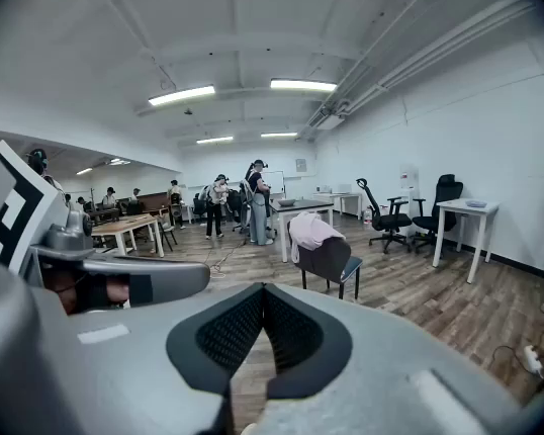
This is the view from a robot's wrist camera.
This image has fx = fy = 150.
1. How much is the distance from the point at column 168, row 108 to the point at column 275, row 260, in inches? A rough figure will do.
164 inches
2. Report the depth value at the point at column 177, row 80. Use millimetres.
2112 millimetres
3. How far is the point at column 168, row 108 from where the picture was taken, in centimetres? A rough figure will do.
275 centimetres
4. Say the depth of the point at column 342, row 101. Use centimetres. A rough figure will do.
293 centimetres
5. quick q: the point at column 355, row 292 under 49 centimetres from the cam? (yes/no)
no
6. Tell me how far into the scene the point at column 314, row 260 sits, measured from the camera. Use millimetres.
929 millimetres
